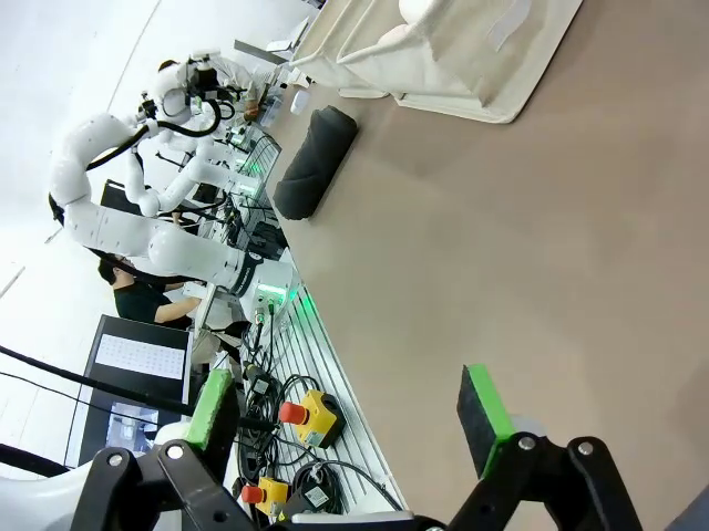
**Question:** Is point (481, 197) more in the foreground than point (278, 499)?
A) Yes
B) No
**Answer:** A

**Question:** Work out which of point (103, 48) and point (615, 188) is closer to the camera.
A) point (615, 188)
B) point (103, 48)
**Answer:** A

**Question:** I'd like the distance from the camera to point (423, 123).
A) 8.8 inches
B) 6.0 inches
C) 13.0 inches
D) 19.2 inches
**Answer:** D

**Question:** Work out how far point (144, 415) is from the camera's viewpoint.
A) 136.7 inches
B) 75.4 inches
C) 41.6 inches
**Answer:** C

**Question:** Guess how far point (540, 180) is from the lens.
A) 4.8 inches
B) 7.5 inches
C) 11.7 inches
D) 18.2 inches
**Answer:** C

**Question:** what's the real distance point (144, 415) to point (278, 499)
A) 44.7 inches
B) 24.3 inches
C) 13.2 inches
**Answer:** B

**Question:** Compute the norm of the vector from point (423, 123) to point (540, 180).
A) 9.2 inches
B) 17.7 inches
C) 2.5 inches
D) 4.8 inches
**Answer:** A

